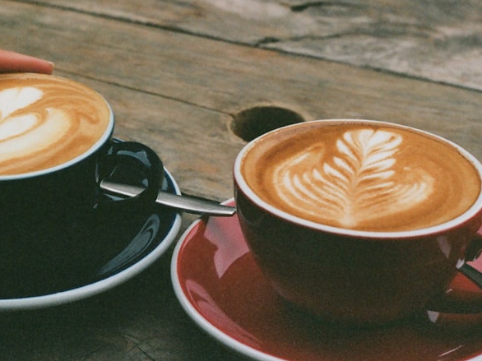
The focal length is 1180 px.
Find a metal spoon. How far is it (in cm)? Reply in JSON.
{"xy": [172, 200], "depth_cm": 52.6}
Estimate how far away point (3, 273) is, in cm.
49.2
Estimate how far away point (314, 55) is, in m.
0.72
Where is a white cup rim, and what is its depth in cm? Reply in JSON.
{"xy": [369, 234], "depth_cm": 44.0}
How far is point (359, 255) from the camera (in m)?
0.44
